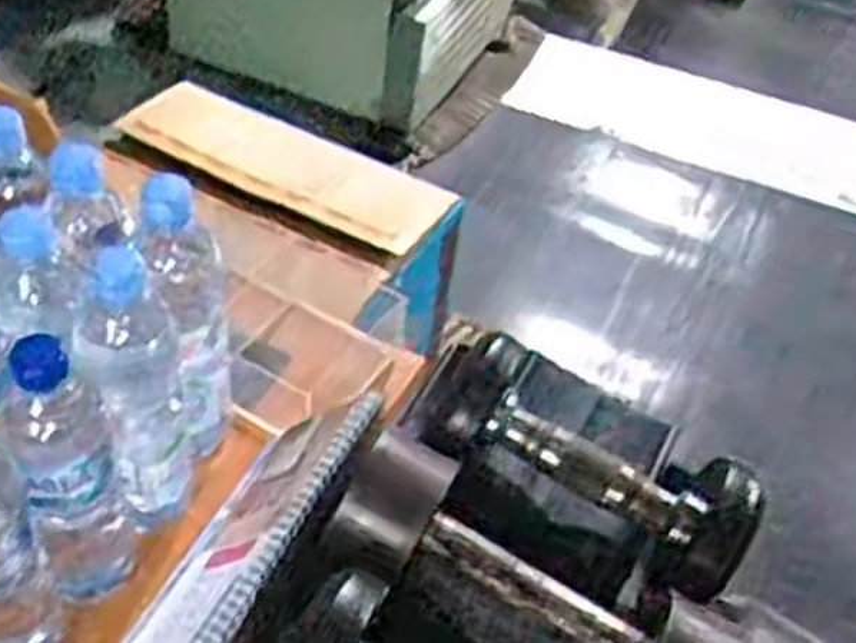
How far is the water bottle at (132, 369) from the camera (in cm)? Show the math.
Opposite edges: (93, 263), (183, 506)
Physical span ≈ 16.5 cm
Span in pixels = √((183 - 93)² + (506 - 263)²) = 259 px
Focal length ≈ 1130 px
Distance = focal length × physical span / span in pixels = 1130 × 16.5 / 259 = 72.0 cm
